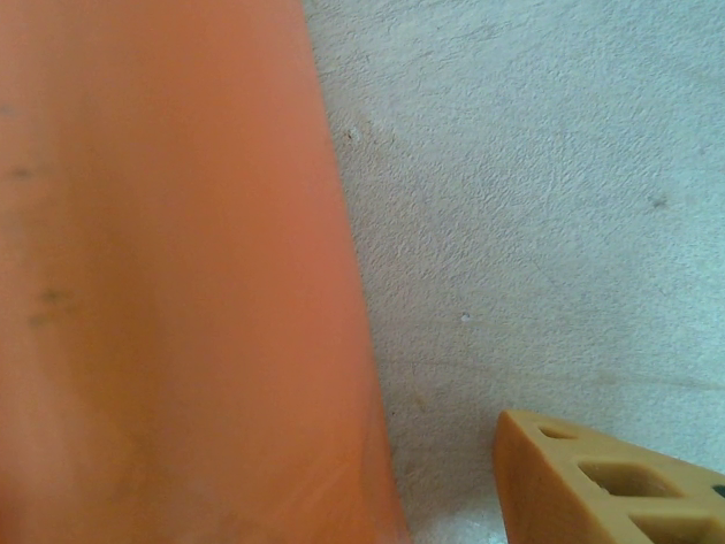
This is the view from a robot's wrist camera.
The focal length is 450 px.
<question>How much farther than the surface at (531,481) is the surface at (366,360) from the camera, in cm? Reply in plain English.</question>
<answer>The distance from the camera to the surface at (366,360) minus the distance to the surface at (531,481) comes out to 2 cm.</answer>
<question>Can you tell how far the surface at (337,165) is from the camera, in cm? Reply in plain English.</question>
<answer>The camera is separated from the surface at (337,165) by 9 cm.</answer>
<question>Determine the distance from the surface at (231,344) to the surface at (337,165). [cm] Reply in plain English.</question>
<answer>The distance separating the surface at (231,344) and the surface at (337,165) is roughly 4 cm.</answer>
<question>Distance of the surface at (281,454) from the lens, in cm? Reply in plain English.</question>
<answer>The surface at (281,454) has a depth from the camera of 9 cm.</answer>
<question>How far from the camera would you say the surface at (184,266) is, in cm? Reply in plain English.</question>
<answer>The surface at (184,266) sits 8 cm from the camera.</answer>
<question>If I'm looking through this camera, how far away is the surface at (597,332), in cm? Reply in plain English.</question>
<answer>Relative to the camera, the surface at (597,332) sits at a depth of 9 cm.</answer>
